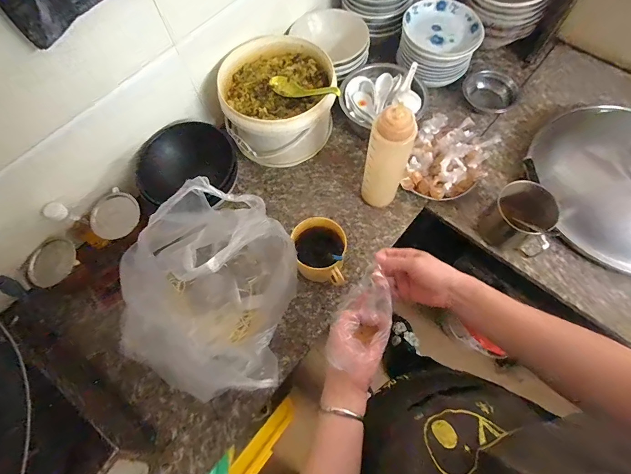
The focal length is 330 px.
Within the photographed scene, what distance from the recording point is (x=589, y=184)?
2.098 feet

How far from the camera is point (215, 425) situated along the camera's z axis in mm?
562

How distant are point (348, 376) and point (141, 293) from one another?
1.105 feet

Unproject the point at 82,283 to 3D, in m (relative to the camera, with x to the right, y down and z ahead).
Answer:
(-0.443, 0.088, 0.624)

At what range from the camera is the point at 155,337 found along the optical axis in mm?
500

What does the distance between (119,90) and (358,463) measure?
924mm

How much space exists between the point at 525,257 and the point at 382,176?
0.329 meters

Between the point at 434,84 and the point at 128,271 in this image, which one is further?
the point at 434,84

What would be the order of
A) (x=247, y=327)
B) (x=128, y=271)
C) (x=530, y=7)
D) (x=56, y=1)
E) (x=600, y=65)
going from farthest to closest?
1. (x=600, y=65)
2. (x=530, y=7)
3. (x=247, y=327)
4. (x=128, y=271)
5. (x=56, y=1)

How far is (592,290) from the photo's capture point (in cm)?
62.1

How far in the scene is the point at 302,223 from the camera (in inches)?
22.89

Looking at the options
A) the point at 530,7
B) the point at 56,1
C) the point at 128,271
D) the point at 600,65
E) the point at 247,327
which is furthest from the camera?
the point at 600,65

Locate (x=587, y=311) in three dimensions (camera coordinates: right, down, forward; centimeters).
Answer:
(50.1, 13.7, 60.3)

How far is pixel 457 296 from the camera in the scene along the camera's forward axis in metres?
0.423

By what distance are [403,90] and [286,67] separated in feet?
0.857

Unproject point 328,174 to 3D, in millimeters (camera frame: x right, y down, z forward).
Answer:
(30, -140, 738)

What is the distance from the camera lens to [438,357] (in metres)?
1.222

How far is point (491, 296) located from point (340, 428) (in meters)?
0.241

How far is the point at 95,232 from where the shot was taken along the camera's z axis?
2.076ft

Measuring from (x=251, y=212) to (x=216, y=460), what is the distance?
1.369 feet

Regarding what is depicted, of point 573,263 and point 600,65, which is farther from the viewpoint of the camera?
point 600,65

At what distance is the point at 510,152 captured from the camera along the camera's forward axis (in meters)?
0.741

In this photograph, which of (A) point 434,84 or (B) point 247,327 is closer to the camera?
(B) point 247,327
